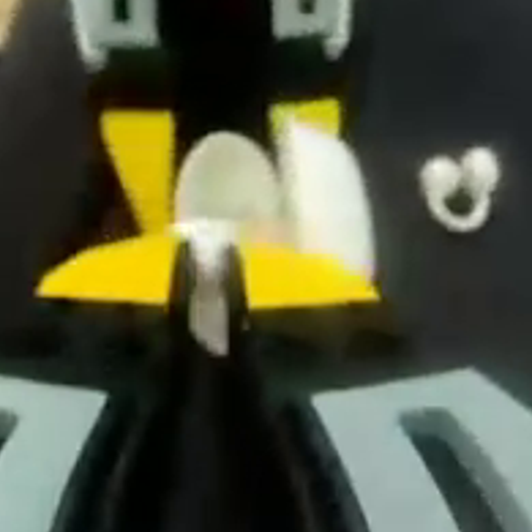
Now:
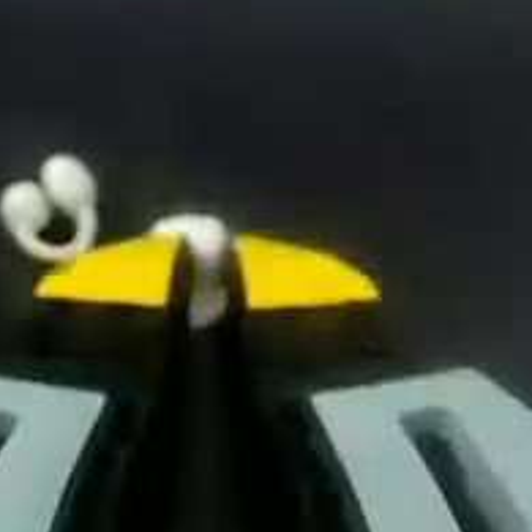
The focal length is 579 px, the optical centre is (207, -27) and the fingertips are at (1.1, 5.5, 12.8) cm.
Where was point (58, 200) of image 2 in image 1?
[471, 181]
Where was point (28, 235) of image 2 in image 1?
[438, 204]
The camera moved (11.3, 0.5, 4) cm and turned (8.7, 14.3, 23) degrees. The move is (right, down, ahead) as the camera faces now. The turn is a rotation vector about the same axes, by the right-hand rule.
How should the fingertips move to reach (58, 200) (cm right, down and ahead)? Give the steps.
Match in image 1: (471, 181)
Lens distortion: too large to triangulate
Depth ≈ 14.4 cm
Right of the camera ≈ -4.0 cm
Down from the camera ≈ 6.1 cm
Offset = (right, down, depth) - fingertips = (-4.0, 6.1, 14.4) - (1.1, 5.5, 12.8) = (-5.1, 0.6, 1.6) cm
Between the fingers? no
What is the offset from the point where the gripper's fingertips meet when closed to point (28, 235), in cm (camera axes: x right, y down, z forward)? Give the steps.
Match in image 1: (438, 204)
Lens distortion: too large to triangulate
Depth ≈ 14.1 cm
Right of the camera ≈ -4.9 cm
Down from the camera ≈ 7.2 cm
Offset = (right, down, depth) - fingertips = (-4.9, 7.2, 14.1) - (1.1, 5.5, 12.8) = (-6.0, 1.7, 1.3) cm
Between the fingers? no
